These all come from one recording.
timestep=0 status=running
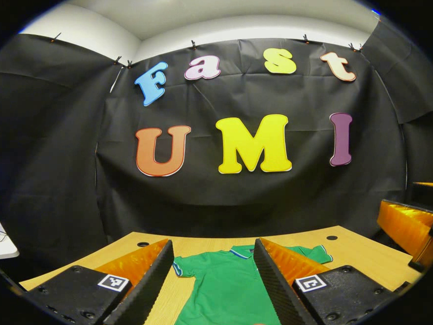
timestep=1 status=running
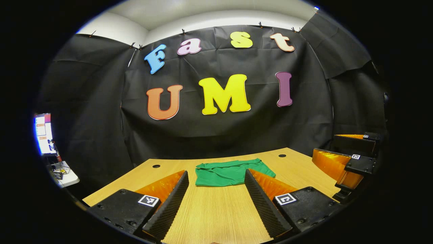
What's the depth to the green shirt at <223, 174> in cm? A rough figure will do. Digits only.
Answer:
48
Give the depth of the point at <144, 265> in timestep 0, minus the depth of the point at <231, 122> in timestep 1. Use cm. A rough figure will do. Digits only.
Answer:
-65
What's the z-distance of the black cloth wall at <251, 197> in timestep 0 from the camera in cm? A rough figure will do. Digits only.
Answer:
68
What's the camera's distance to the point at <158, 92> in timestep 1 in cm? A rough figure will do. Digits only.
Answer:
73
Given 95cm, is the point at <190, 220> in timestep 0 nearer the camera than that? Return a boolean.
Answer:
True
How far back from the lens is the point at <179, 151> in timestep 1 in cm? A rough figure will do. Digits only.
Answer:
76
